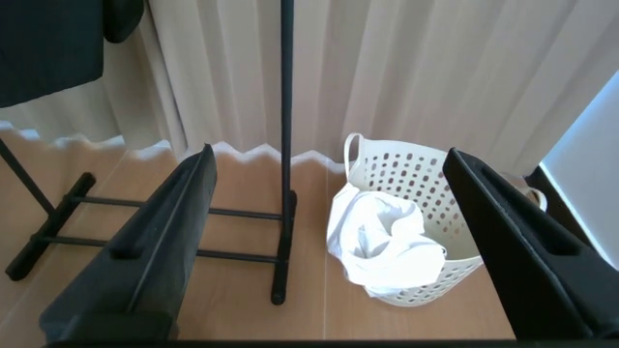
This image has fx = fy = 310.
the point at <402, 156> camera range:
0.931 m
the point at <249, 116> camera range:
1.163 m
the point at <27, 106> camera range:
1.096 m
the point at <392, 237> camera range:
0.666 m
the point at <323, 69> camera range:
1.041 m
